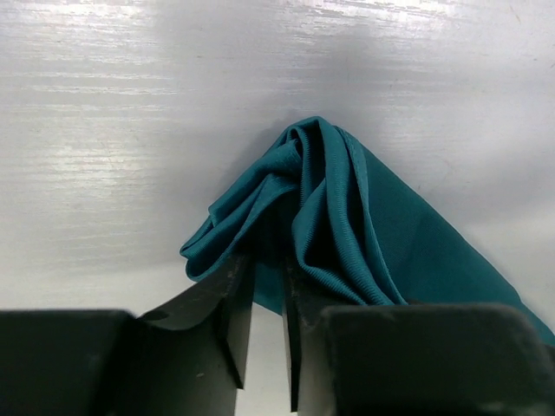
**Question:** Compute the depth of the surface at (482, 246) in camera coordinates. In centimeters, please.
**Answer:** That's 18.4 centimeters.

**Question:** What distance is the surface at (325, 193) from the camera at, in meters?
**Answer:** Depth: 0.111 meters.

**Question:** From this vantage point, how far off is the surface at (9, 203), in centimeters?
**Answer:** Maybe 12.6 centimeters.

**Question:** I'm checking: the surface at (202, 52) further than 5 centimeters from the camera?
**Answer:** Yep.

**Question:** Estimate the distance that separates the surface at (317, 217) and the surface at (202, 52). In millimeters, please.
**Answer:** roughly 68 millimeters

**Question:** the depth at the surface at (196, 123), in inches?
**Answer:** Somewhere near 4.9 inches.

